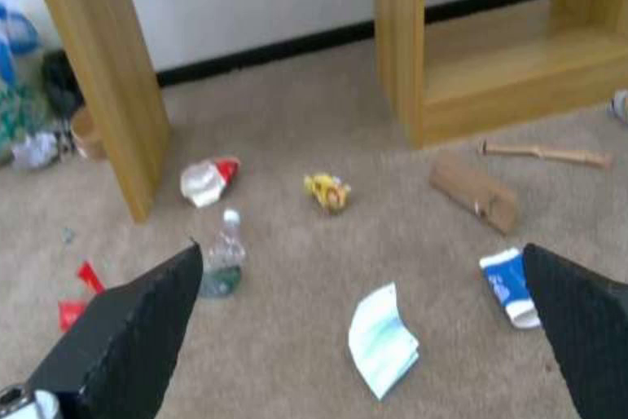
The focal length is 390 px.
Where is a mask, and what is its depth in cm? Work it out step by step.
Pixel: (381, 338)
Edge pixels: (350, 355), (409, 331)
Size in pixels = √((409 - 350)² + (355 - 331)²) = 64 px
Real size ≈ 9.4 cm
Distance from the camera = focal length · real size / size in pixels = 390 · 9.4 / 64 = 57.3 cm
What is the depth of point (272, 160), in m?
1.013
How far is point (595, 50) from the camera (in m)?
0.947
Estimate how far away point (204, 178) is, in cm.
91.0
